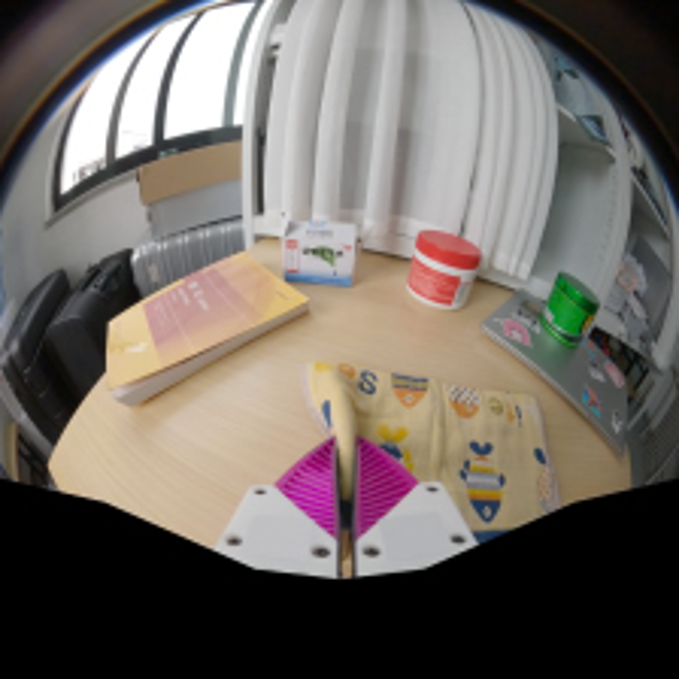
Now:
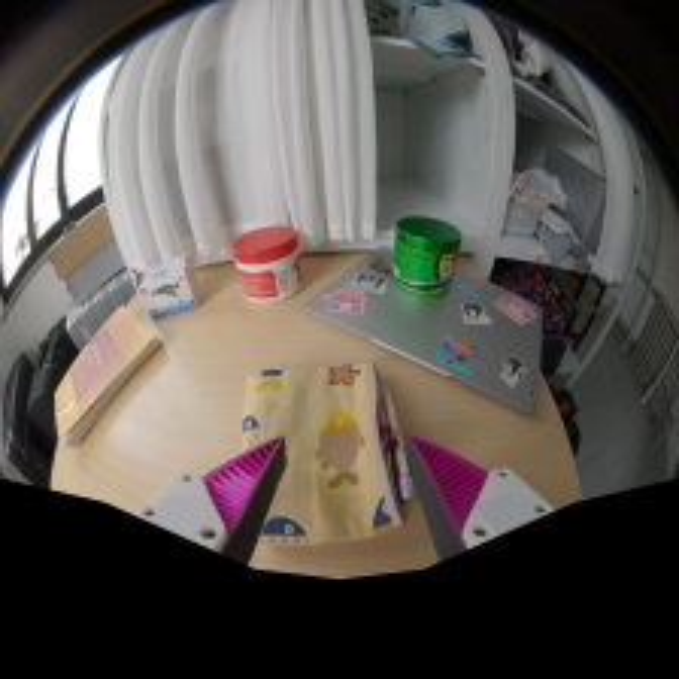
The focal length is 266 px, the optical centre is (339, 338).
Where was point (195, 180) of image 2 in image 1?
[386, 154]
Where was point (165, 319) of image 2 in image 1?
[306, 287]
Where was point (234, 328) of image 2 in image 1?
[406, 323]
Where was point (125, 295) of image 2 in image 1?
[217, 249]
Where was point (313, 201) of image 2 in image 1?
[496, 226]
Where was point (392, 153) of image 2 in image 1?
hidden
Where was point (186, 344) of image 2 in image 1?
[345, 322]
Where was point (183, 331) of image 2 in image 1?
[337, 307]
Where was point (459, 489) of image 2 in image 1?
on the gripper
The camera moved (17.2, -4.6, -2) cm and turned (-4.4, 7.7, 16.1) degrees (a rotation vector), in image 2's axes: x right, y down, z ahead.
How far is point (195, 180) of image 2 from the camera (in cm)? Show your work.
In image 1: (386, 154)
Lens distortion: too large to triangulate
Depth by eye: about 31.0 cm
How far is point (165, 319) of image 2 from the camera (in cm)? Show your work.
In image 1: (306, 287)
Lens distortion: too large to triangulate
Depth by eye: about 37.2 cm
